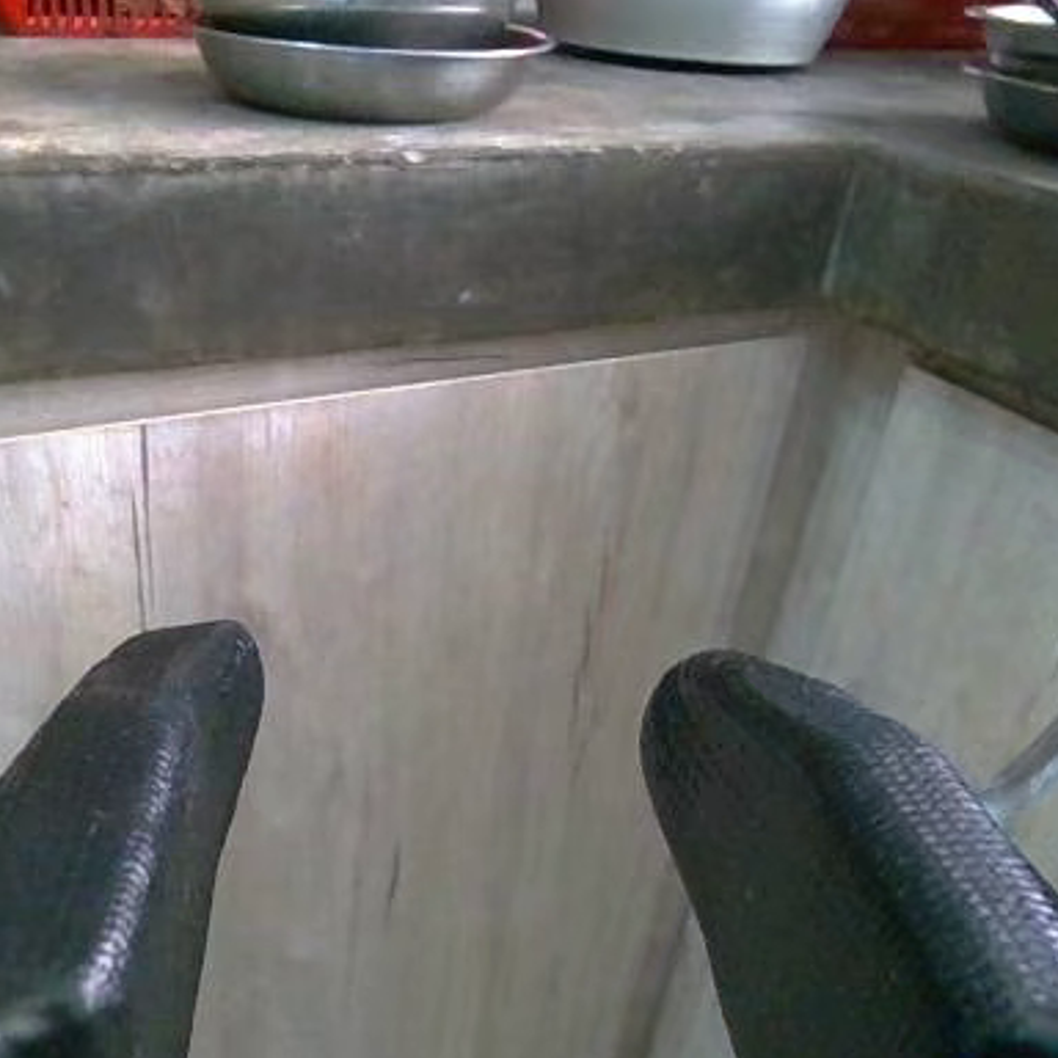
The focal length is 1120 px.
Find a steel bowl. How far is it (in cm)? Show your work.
Position in the image: (348, 84)
Edge pixels: (213, 74), (522, 74)
Apparent size = 522 - 213 = 309 px
Real size ≈ 12.5 cm
Distance = focal length × real size / apparent size = 1120 × 12.5 / 309 = 45.3 cm
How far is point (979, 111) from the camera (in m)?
0.591
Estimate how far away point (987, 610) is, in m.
0.502
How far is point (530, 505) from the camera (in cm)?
51.6
